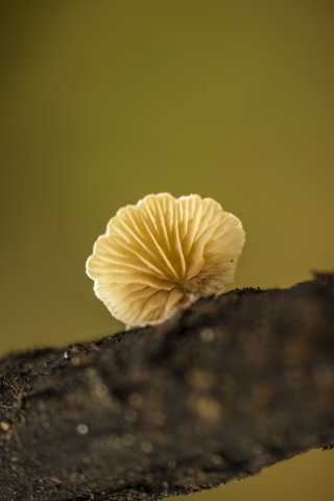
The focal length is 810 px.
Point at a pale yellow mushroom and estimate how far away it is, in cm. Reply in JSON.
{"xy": [164, 256], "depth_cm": 7.5}
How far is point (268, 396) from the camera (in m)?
0.059
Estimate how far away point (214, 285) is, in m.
0.079
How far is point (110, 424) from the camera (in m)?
0.063
